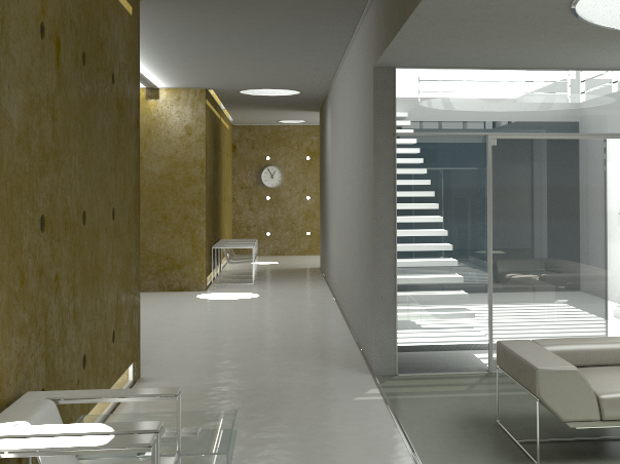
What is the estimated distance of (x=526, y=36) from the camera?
627cm

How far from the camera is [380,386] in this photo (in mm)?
7552

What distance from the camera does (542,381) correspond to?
526 cm

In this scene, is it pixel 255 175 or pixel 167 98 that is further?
pixel 255 175

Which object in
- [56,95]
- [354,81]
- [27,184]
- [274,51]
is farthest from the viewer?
[274,51]

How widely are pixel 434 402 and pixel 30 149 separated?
3.69m

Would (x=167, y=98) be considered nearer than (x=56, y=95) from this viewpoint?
No

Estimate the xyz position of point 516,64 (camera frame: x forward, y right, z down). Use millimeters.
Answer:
(7665, 1775, -1446)

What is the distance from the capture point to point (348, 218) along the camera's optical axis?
11098 mm

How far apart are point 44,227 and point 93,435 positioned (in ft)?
5.04

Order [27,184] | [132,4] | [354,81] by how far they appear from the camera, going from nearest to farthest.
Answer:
1. [27,184]
2. [132,4]
3. [354,81]

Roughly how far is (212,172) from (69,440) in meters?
13.0

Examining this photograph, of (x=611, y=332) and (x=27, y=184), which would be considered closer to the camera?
(x=27, y=184)

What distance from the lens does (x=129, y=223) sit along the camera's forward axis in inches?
297

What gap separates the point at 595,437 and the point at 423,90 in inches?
135

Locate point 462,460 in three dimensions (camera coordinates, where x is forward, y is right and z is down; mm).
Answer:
(5459, 909, 1362)

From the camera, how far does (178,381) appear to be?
797cm

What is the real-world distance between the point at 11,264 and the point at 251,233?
18.7 metres

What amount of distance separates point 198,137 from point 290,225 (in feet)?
27.2

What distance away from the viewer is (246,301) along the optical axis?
1361 cm

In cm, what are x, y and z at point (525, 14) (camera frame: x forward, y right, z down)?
(549, 133, -135)

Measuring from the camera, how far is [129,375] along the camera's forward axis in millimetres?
7812

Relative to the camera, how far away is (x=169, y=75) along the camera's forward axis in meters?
13.3
